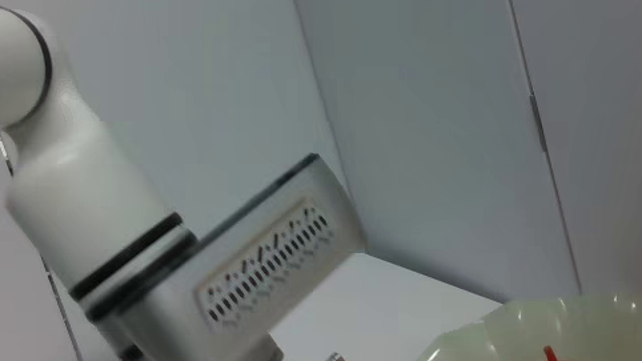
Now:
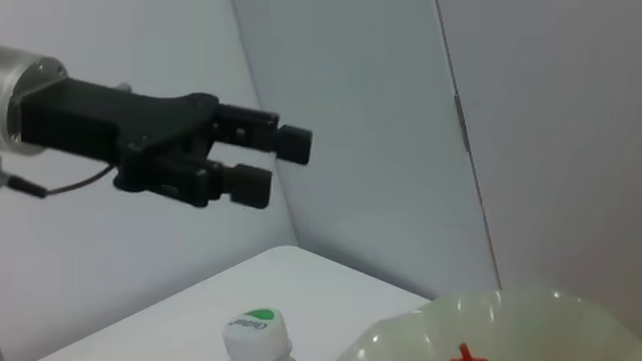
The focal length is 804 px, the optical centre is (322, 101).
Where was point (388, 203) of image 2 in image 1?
[460, 207]
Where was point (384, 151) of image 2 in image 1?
[455, 155]
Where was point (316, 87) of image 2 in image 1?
[384, 93]
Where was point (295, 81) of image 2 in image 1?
[362, 88]
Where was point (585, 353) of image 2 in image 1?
out of view
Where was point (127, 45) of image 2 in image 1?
[197, 56]
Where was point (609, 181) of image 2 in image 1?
out of view
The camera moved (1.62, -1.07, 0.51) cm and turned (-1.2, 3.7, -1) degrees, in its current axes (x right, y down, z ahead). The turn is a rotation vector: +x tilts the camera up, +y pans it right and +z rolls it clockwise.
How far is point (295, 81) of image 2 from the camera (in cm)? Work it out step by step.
Match in image 1: (362, 88)
Lens distortion: small
Without the rotation = (362, 88) rotated by (1.2, -3.7, 1) degrees = (310, 71)
Shift in x = 310 − 295 = 15 px
Pixels from centre = 310 − 322 = -12 px
Depth = (focal length × move right − pixels from centre × move ahead) ÷ shift = (804 × 1.62 − (-12) × 0.51) ÷ 15 = (1302.48 − (-6.12)) ÷ 15 = 1308.6 ÷ 15 = 87.2 cm
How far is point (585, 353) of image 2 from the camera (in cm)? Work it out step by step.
Match in image 1: out of view, so can't triangulate
Depth ≈ 57.0 cm
